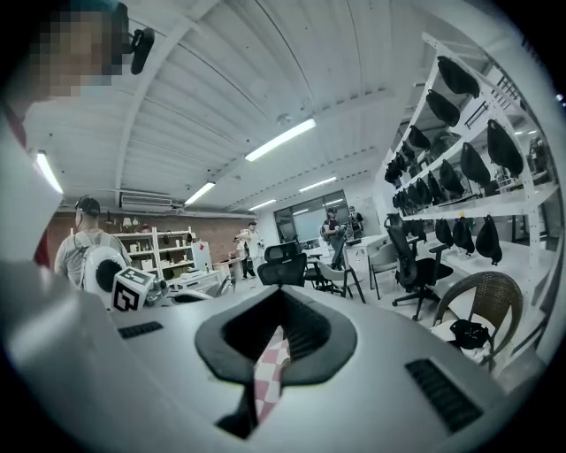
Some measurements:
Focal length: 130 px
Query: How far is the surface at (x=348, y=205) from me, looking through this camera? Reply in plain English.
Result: Somewhere near 13.9 feet.
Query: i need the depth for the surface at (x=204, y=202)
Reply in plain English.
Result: The camera is 13.6 feet from the surface at (x=204, y=202).
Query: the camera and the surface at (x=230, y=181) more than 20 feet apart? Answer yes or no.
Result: No.
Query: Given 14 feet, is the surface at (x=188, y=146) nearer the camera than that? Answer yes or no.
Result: Yes.
